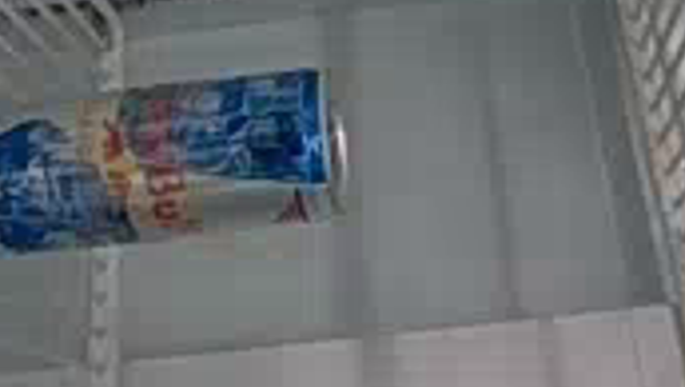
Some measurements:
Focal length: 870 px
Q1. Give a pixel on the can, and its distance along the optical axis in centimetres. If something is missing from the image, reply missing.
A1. (141, 165), 28.3 cm

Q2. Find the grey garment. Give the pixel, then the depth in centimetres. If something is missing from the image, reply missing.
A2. missing

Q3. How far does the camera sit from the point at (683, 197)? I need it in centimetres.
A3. Maybe 38.8 cm.

